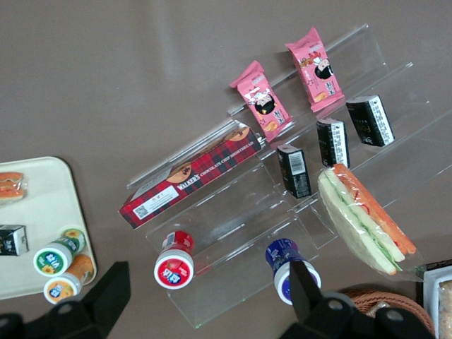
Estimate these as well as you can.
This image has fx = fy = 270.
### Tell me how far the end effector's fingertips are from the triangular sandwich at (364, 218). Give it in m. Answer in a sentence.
Distance from the claw tips to the triangular sandwich at (364, 218) is estimated at 0.258 m.

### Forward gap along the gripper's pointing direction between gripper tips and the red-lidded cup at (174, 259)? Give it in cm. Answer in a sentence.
In the pointing direction, the distance still to close between the jaws and the red-lidded cup at (174, 259) is 20.9 cm.

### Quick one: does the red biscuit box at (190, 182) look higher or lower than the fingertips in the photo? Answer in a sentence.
In the photo, the red biscuit box at (190, 182) appears higher than the fingertips.

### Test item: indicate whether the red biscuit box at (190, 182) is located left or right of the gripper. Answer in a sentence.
Horizontally, the red biscuit box at (190, 182) is offset from the gripper to the left.

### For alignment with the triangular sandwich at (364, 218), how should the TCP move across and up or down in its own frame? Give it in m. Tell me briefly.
It's 0.179 m right and 0.032 m down.

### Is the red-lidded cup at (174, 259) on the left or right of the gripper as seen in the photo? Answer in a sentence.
In this image, the red-lidded cup at (174, 259) sits on the gripper's left.

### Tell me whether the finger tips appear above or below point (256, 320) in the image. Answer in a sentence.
In the image, the finger tips are above point (256, 320).

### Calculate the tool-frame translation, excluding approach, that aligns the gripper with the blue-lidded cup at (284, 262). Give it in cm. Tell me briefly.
Shift 7.9 cm right and 8.9 cm down.

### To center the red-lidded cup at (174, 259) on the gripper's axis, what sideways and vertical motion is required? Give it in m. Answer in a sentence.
It's 0.067 m left and 0.098 m down in the gripper's frame.

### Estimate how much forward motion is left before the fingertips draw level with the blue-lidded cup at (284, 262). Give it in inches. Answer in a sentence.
Only counting the approach direction, the blue-lidded cup at (284, 262) is forward of the fingertip plane by 7.2 in.

